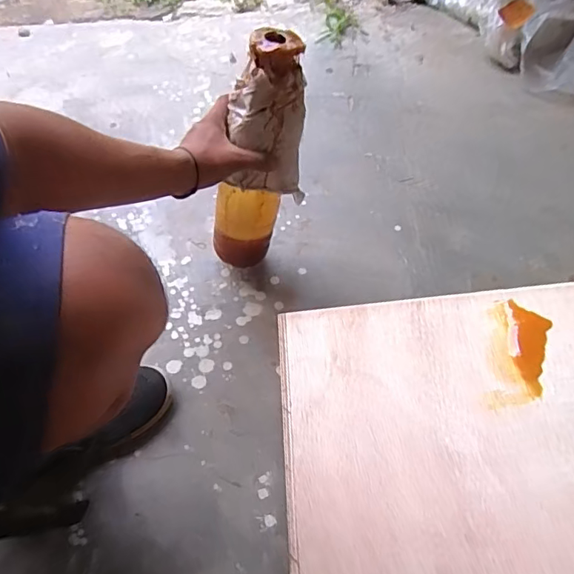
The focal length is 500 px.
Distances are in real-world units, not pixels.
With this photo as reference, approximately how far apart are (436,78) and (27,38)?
0.901m

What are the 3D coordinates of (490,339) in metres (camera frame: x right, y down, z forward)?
(0.217, 0.062, 0.544)

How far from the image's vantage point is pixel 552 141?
3.128ft

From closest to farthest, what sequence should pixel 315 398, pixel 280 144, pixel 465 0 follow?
pixel 315 398, pixel 280 144, pixel 465 0

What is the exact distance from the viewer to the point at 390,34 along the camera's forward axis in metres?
1.154

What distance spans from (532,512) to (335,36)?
40.19 inches

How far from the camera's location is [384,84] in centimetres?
105.8

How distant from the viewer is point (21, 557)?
1.820 ft

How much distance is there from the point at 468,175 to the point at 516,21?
383 millimetres

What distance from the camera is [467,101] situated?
1014 millimetres

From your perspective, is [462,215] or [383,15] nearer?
[462,215]

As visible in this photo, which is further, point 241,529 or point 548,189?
point 548,189

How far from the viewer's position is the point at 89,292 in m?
0.288

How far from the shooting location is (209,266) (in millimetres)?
797

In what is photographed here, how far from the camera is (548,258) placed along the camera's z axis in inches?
31.75

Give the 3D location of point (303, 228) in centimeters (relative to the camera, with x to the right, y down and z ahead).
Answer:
(2.4, -8.8, 84.1)

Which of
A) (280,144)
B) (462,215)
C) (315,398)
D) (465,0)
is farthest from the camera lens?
(465,0)

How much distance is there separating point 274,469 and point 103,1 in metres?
1.186

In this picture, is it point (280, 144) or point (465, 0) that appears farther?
point (465, 0)

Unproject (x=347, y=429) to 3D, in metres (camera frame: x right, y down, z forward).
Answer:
(0.061, 0.151, 0.504)

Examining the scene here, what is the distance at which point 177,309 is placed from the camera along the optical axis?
0.754 metres

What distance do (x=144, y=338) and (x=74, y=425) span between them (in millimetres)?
72

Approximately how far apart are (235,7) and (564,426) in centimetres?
113.3
